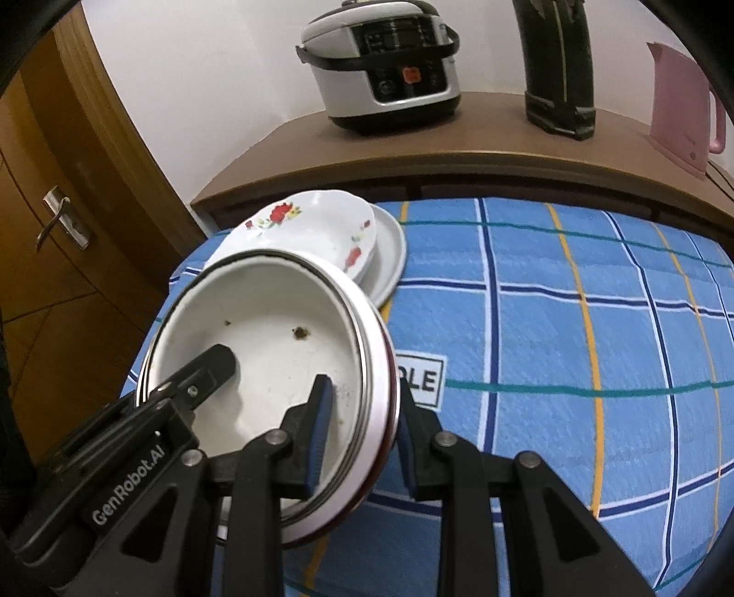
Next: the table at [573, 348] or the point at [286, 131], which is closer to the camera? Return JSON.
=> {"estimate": "table at [573, 348]"}
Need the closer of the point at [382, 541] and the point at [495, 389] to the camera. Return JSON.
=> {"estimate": "point at [382, 541]"}
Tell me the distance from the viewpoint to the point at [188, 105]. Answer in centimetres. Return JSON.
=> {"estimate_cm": 32.8}
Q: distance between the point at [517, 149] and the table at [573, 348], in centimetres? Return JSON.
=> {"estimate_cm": 21.7}
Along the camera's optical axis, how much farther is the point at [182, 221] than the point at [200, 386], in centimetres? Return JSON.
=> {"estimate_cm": 27.4}
